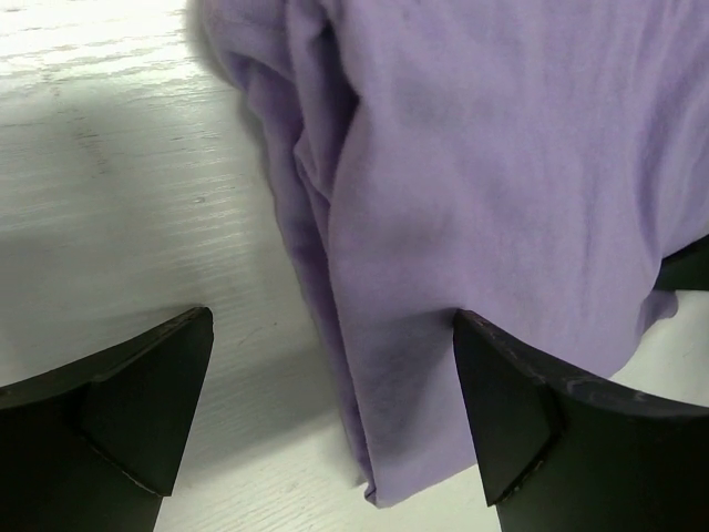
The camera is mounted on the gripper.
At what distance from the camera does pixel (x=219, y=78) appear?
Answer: It's 13.0 cm away.
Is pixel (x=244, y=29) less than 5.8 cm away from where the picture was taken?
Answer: no
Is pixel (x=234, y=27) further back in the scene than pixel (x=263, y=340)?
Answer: no
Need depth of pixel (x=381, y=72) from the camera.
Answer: The depth is 12.1 cm.
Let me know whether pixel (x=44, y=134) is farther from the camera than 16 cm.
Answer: no
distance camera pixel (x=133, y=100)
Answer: It's about 12.1 cm away.
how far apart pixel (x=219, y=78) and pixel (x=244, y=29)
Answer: ~1.8 cm
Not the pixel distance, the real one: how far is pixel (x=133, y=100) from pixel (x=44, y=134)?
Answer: 2.4 cm
